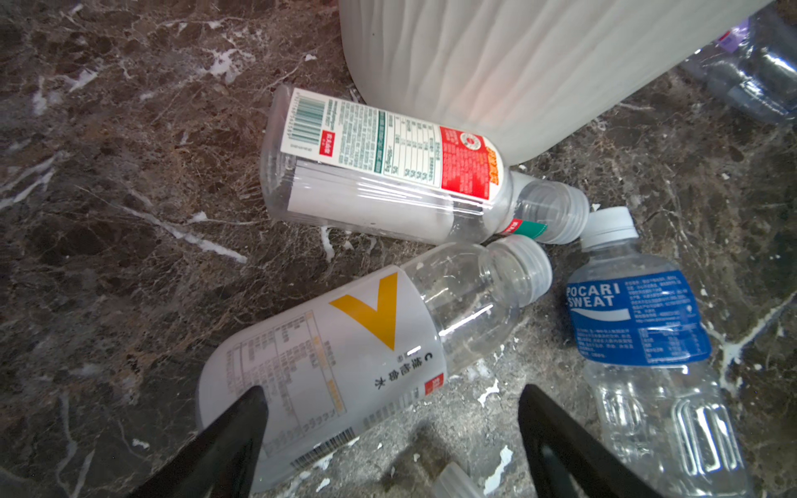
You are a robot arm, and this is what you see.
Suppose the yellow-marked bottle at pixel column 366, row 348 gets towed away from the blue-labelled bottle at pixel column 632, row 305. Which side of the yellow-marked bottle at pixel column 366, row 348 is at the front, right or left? Left
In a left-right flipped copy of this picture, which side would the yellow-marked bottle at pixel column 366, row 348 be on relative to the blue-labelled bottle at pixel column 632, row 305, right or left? Right
